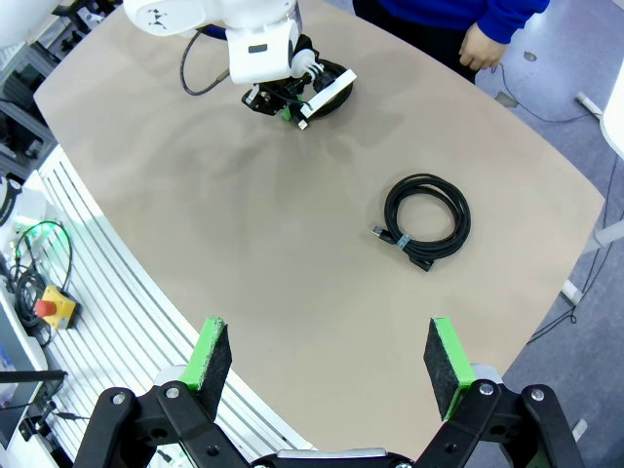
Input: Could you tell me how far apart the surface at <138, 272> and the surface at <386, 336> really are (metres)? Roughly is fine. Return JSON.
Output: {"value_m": 0.52}
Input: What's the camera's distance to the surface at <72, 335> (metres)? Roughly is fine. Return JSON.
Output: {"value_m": 0.67}
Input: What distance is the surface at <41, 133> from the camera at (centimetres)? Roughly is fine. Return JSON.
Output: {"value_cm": 151}
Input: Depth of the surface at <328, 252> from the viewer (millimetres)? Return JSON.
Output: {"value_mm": 496}
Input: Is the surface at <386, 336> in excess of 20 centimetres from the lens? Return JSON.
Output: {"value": true}
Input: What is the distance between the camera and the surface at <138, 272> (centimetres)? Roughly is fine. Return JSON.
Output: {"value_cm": 68}
